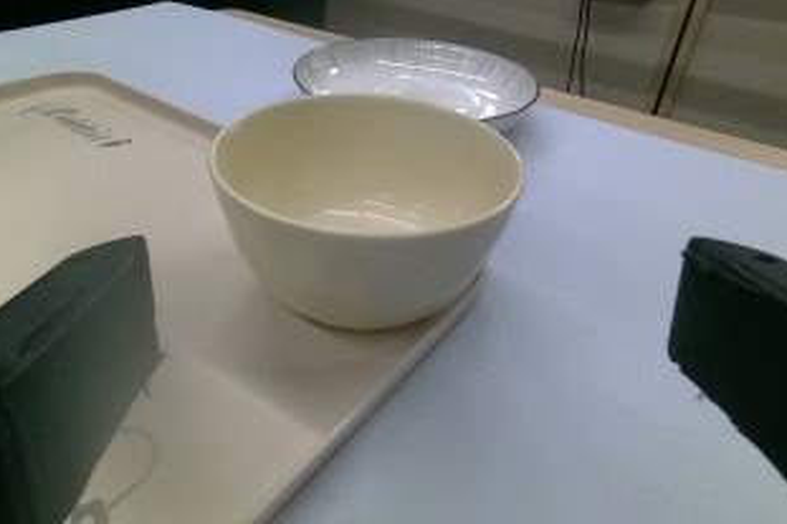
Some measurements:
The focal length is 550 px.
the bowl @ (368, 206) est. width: 4.0 in.
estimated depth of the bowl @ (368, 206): 11.5 in.
